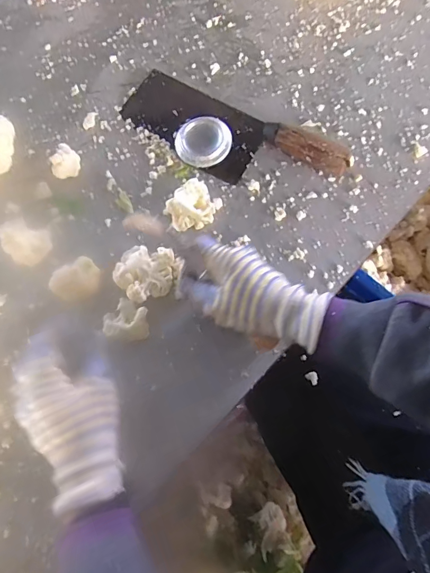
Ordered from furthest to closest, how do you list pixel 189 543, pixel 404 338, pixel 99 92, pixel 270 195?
pixel 189 543
pixel 99 92
pixel 270 195
pixel 404 338

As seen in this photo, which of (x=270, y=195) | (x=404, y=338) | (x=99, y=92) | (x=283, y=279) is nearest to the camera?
(x=404, y=338)

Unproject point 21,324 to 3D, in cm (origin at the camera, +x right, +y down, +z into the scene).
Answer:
(-19.4, 3.9, 41.1)

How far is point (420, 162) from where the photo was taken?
45.9cm

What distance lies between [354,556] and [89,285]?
33.7 centimetres

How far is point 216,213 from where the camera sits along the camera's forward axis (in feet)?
1.47

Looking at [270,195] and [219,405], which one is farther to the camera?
[270,195]

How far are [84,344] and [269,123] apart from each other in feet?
1.02

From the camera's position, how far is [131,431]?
374 millimetres

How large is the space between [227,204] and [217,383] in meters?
0.19

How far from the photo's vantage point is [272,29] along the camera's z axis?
52.5 cm

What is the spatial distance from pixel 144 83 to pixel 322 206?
26.2 centimetres

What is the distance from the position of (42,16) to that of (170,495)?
26.48 inches

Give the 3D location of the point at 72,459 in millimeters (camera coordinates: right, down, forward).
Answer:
(-103, 126, 296)

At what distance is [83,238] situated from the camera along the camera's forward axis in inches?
17.32

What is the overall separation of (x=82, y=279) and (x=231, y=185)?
0.624 ft

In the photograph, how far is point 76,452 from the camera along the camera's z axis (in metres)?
0.30

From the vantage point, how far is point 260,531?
58.4 cm

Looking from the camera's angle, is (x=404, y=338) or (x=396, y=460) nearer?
(x=404, y=338)

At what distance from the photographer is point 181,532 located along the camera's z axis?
0.56 m

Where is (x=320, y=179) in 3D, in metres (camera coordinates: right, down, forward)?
(0.118, -0.120, 0.458)

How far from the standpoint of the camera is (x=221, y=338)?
40.6 centimetres

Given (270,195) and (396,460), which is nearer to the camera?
(396,460)
